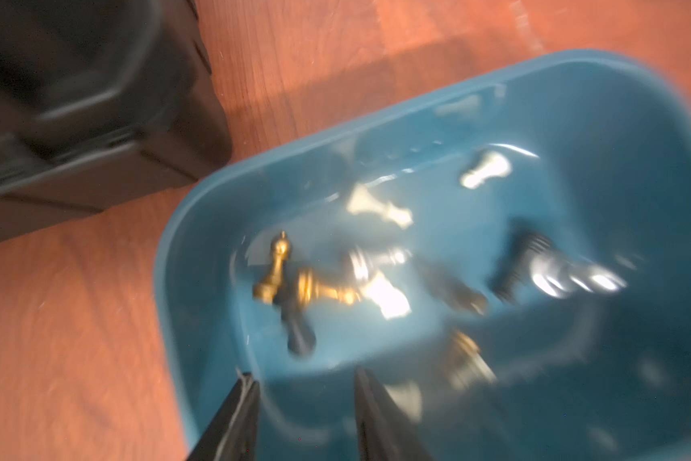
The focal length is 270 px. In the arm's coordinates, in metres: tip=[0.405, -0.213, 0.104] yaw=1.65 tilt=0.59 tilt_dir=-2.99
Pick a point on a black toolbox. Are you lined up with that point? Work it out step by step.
Black toolbox: pixel (77, 118)
Spot straight below the gripper: (317, 318)
Offset right in the picture ≈ -0.073 m
Offset up in the picture ≈ 0.080 m
Picture right, in the arm's axes = (cos(yaw), sin(yaw)) = (cos(1.65), sin(1.65)) = (-0.079, 0.997)
Picture up, in the arm's axes = (-sin(yaw), cos(yaw)) = (-0.997, -0.079)
Move = offset right × picture right + offset up × picture up = -0.073 × (-0.079, 0.997) + 0.080 × (-0.997, -0.079) = (-0.074, -0.079) m
Target = tip + move = (0.405, -0.213) + (-0.074, -0.079) = (0.331, -0.292) m
Distance to move = √((-0.074)² + (-0.079)²) = 0.108 m
Lined up (within 0.02 m)? 0.108 ≥ 0.02, so no
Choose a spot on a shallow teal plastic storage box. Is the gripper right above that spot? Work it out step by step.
Shallow teal plastic storage box: pixel (596, 362)
Spot straight below the gripper: (317, 318)
Offset right in the picture ≈ 0.165 m
Offset up in the picture ≈ -0.019 m
Picture right, in the arm's axes = (cos(yaw), sin(yaw)) = (cos(1.65), sin(1.65)) = (-0.079, 0.997)
Picture up, in the arm's axes = (-sin(yaw), cos(yaw)) = (-0.997, -0.079)
Move = offset right × picture right + offset up × picture up = 0.165 × (-0.079, 0.997) + (-0.019) × (-0.997, -0.079) = (0.006, 0.166) m
Target = tip + move = (0.405, -0.213) + (0.006, 0.166) = (0.411, -0.047) m
Distance to move = √(0.006² + 0.166²) = 0.166 m
Lined up (within 0.02 m)? 0.166 ≥ 0.02, so no
